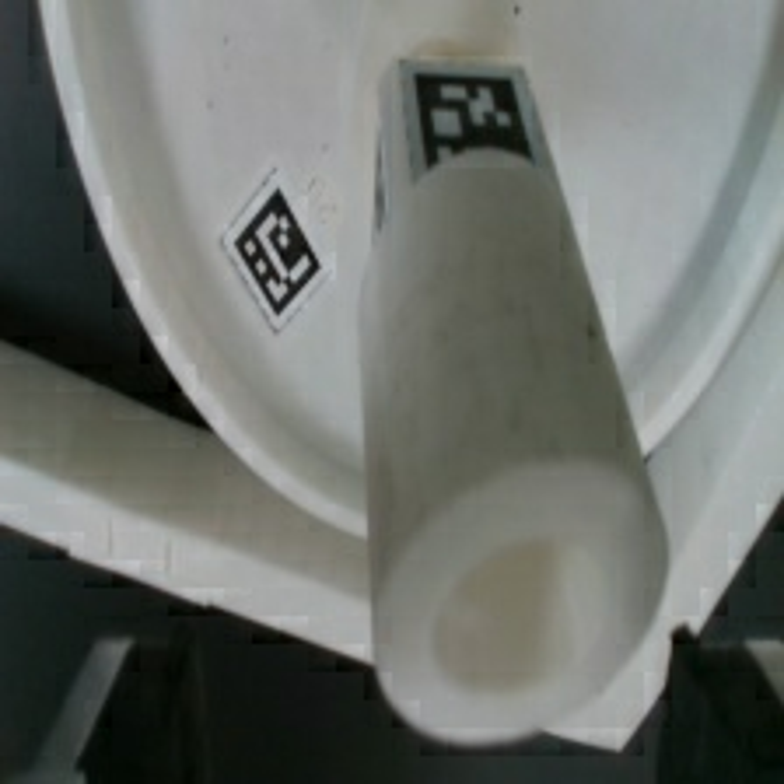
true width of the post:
36mm
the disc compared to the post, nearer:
the post
